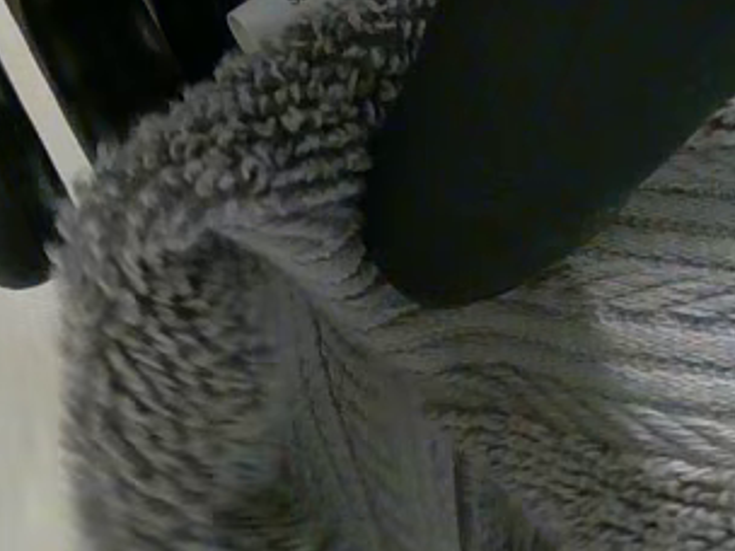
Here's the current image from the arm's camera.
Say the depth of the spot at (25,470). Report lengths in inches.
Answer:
23.6
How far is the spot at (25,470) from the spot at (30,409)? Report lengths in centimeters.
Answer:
3.9
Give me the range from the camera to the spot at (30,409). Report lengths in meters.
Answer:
0.599
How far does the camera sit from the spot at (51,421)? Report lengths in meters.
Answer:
0.605
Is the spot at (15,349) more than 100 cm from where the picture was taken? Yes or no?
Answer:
no
